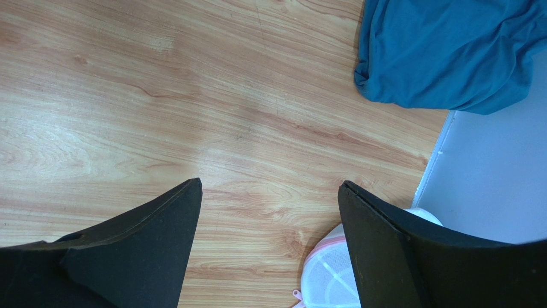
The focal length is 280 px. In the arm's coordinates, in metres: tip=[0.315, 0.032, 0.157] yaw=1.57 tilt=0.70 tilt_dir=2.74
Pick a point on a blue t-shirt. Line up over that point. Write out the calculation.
Blue t-shirt: pixel (449, 52)
Spot straight below the gripper: (226, 137)
Error right in the picture ≈ 0.242 m
Error up in the picture ≈ 0.086 m
Picture right, in the arm's axes = (cos(yaw), sin(yaw)) = (cos(1.57), sin(1.57)) = (0.001, 1.000)
Picture up, in the arm's axes = (-sin(yaw), cos(yaw)) = (-1.000, 0.001)
Move = error right × picture right + error up × picture up = 0.242 × (0.001, 1.000) + 0.086 × (-1.000, 0.001) = (-0.086, 0.242) m
Target = tip + move = (0.315, 0.032) + (-0.086, 0.242) = (0.229, 0.274) m
Length of the move = √((-0.086)² + 0.242²) = 0.257 m
Lined up before moving (within 0.02 m)? 0.257 ≥ 0.02, so no
